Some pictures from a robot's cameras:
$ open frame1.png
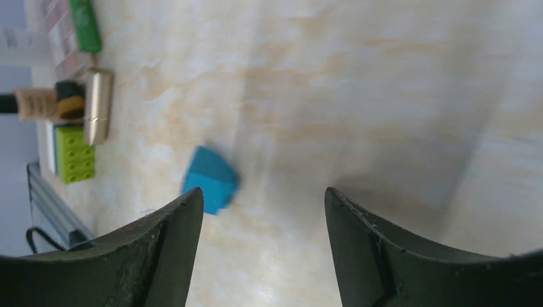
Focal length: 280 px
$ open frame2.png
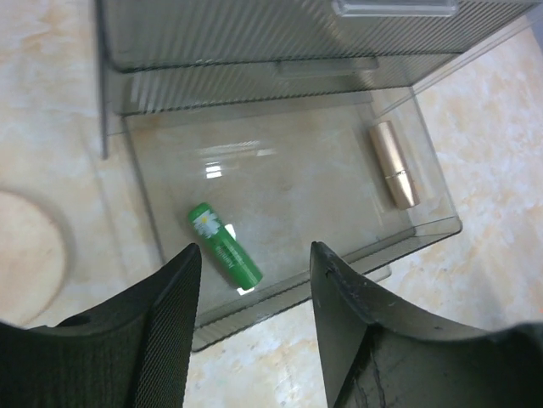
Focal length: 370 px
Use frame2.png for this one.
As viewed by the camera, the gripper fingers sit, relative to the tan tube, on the left.
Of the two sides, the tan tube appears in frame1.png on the left.
